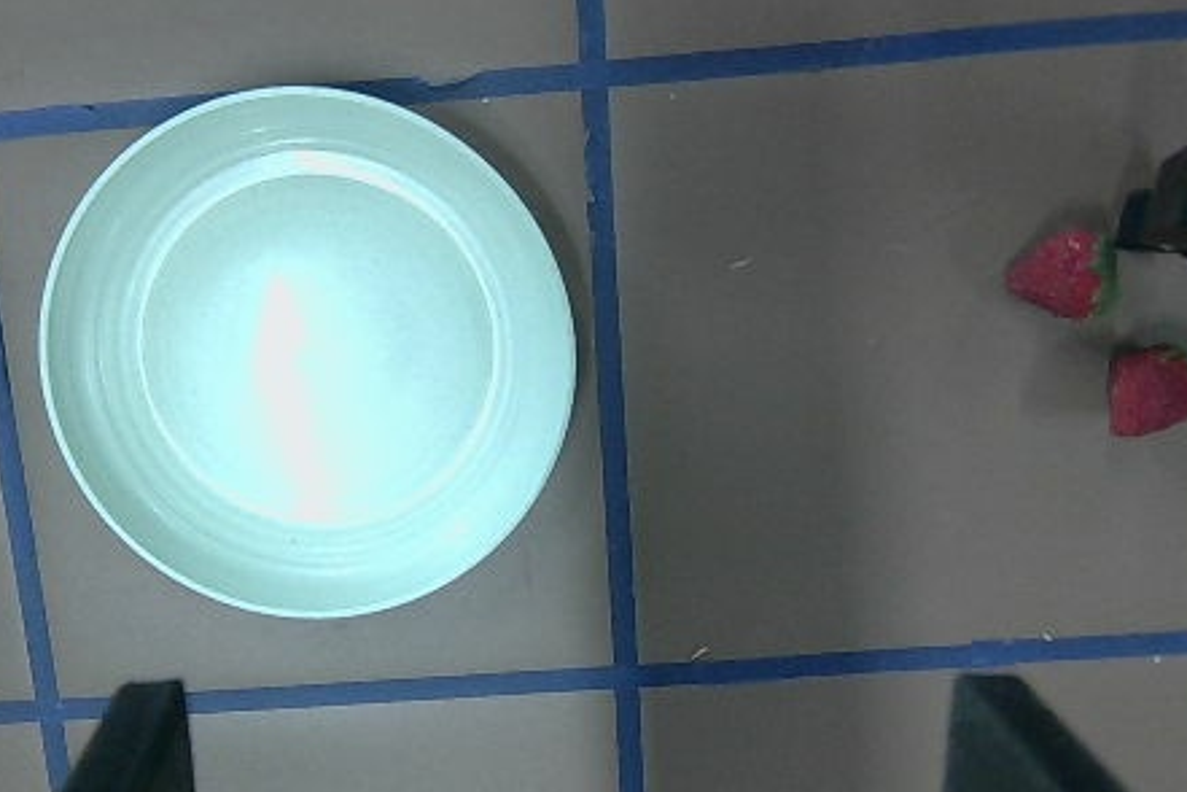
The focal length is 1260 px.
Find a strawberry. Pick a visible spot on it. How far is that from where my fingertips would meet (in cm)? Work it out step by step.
Where the fingertips would meet: at (566, 706), depth ~ 15.9 cm
Strawberry: at (1158, 383), depth ~ 44.9 cm
Forward = object depth - fingertip depth = 44.9 - 15.9 = 29.0 cm
Right of the fingertips ~ 23.2 cm
Down from the fingertips ~ -4.4 cm
Distance = sqrt(forward**2 + right**2 + down**2) = sqrt(29.0**2 + 23.2**2 + (-4.4)**2) = 37.4 cm
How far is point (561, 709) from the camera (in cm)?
51.1
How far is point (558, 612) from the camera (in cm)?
50.3
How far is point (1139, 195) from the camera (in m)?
0.452
